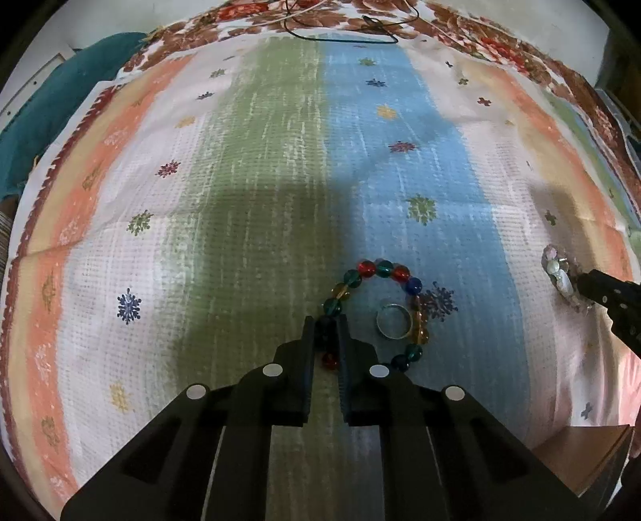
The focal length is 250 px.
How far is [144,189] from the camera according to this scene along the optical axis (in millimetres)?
152

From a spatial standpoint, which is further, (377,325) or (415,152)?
(415,152)

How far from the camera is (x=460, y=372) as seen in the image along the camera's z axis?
0.109m

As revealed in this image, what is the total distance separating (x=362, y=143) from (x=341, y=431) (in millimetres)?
186

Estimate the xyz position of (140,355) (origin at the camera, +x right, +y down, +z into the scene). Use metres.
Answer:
(-0.106, 0.052, 0.106)

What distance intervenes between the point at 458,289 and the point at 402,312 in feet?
0.125

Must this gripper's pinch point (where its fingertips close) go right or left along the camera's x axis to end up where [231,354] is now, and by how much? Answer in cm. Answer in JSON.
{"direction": "left", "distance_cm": 4.7}

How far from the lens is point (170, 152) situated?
0.168 meters

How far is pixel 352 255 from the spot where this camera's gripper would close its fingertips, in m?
0.043

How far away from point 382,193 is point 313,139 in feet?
0.232

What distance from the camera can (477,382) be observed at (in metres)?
0.106

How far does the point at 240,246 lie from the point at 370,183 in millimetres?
90

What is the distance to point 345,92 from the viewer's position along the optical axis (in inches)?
7.85

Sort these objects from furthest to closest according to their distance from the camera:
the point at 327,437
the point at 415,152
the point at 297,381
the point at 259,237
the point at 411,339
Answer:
the point at 415,152, the point at 259,237, the point at 411,339, the point at 327,437, the point at 297,381

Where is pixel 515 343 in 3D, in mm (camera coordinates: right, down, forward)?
(116, 48, 111)

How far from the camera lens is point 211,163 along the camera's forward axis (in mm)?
161

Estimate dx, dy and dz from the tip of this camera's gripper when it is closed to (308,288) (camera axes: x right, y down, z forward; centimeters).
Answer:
(-0.8, -2.2, -0.3)

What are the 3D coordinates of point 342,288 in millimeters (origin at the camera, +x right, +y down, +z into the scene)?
(9, 12, 126)

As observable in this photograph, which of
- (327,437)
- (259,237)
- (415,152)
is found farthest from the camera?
(415,152)

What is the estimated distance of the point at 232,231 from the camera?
0.455ft

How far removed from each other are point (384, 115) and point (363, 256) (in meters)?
0.140

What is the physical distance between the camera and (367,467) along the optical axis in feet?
0.293

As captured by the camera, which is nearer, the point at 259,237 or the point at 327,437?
the point at 327,437

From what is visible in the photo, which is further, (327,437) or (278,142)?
(278,142)

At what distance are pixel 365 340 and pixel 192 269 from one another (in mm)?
104

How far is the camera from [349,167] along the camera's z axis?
0.521 ft

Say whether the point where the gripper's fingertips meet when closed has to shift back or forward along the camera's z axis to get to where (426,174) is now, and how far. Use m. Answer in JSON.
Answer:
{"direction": "forward", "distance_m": 0.025}
